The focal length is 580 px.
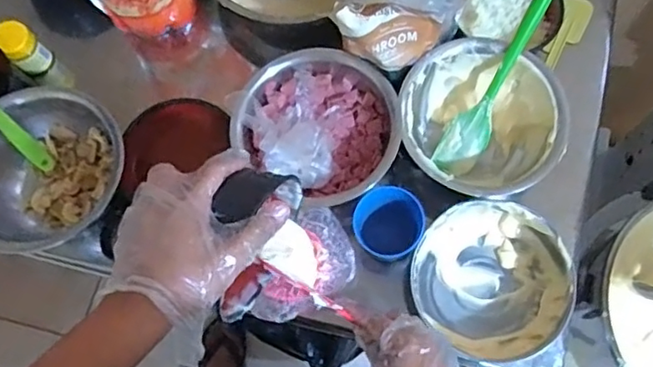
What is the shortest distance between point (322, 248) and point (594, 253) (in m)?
0.57

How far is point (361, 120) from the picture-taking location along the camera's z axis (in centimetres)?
71.5

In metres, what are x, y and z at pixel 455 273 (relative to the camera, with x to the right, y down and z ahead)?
(0.156, 0.109, 0.686)

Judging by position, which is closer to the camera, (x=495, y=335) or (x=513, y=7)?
(x=495, y=335)

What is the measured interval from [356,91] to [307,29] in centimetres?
16.3

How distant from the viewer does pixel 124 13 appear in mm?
753

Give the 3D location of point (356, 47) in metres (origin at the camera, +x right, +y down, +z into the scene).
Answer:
(0.035, -0.153, 0.656)

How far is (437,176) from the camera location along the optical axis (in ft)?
2.13

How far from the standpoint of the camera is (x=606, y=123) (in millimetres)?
1180

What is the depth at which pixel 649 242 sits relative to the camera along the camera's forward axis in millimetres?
893

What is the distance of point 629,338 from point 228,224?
70.2 cm

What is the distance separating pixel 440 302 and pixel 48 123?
0.53 m

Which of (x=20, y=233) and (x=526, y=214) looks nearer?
(x=526, y=214)

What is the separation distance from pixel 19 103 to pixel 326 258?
40.4 centimetres

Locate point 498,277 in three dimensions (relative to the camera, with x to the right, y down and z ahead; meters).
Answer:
(0.208, 0.113, 0.681)

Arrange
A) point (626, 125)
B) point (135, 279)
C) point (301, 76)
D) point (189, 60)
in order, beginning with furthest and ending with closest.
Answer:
point (626, 125)
point (189, 60)
point (301, 76)
point (135, 279)

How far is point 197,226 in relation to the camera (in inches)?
17.73

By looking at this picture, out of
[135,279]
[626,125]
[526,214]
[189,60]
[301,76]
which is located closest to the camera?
[135,279]

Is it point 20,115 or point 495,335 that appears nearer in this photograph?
point 495,335

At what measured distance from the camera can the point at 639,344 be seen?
861mm

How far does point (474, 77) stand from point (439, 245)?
0.22m

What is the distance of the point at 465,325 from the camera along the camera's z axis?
666mm

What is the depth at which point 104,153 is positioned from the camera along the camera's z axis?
736 mm
